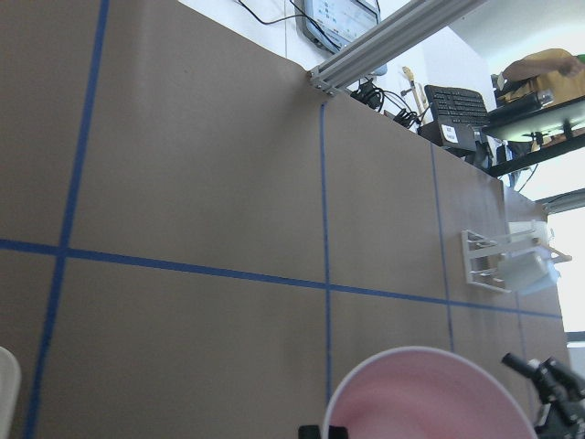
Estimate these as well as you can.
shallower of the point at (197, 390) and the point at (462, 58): the point at (197, 390)
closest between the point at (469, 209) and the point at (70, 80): the point at (70, 80)
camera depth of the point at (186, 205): 55.4 centimetres
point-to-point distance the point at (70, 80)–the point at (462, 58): 157.8 centimetres
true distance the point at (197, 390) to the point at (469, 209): 89.4 centimetres
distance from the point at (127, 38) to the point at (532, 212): 142.2 centimetres
